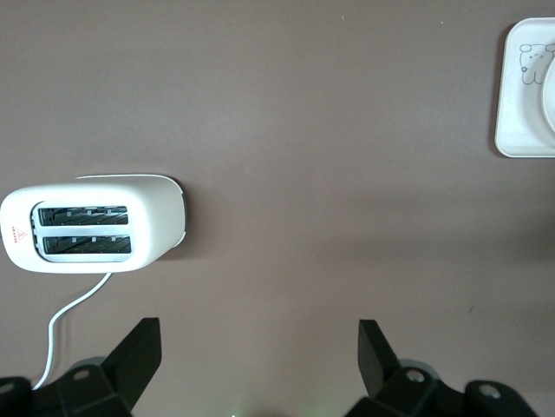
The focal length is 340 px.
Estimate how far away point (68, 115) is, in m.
0.597
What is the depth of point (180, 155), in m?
0.604
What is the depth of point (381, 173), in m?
0.597
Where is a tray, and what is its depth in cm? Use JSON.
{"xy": [521, 130], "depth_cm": 57.1}
